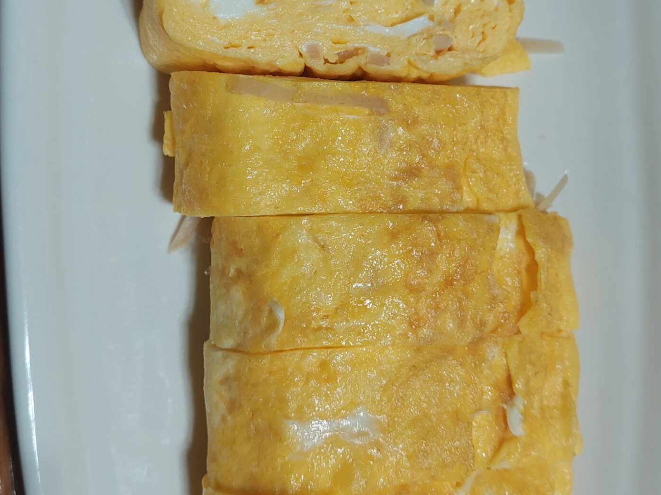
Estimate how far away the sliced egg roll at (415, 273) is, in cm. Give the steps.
Edge pixels: (210, 285), (572, 276)
Actual size ≈ 9.0 cm
Apparent size = √((572 − 210)² + (285 − 276)²) = 362 px
Focal length ≈ 840 px
Depth = focal length × actual size / apparent size = 840 × 9.0 / 362 = 20.9 cm
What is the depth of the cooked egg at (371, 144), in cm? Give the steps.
Edge pixels: (169, 148), (519, 148)
Actual size ≈ 8.6 cm
Apparent size = 519 − 169 = 350 px
Depth = focal length × actual size / apparent size = 840 × 8.6 / 350 = 20.6 cm
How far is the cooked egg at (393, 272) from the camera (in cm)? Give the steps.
Edge pixels: (209, 285), (570, 274)
Actual size ≈ 8.9 cm
Apparent size = √((570 − 209)² + (285 − 274)²) = 361 px
Depth = focal length × actual size / apparent size = 840 × 8.9 / 361 = 20.7 cm
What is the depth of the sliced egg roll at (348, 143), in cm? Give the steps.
Edge pixels: (165, 136), (517, 136)
Actual size ≈ 8.7 cm
Apparent size = 517 − 165 = 352 px
Depth = focal length × actual size / apparent size = 840 × 8.7 / 352 = 20.8 cm
